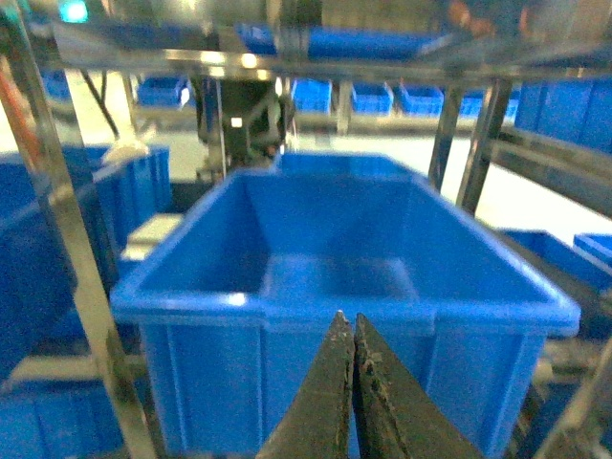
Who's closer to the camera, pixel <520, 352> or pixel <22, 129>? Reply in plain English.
It's pixel <520, 352>.
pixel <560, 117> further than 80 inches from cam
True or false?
False
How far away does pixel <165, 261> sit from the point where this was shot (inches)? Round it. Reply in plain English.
That's 14 inches.
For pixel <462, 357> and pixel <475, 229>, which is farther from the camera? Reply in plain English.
I think pixel <475, 229>.
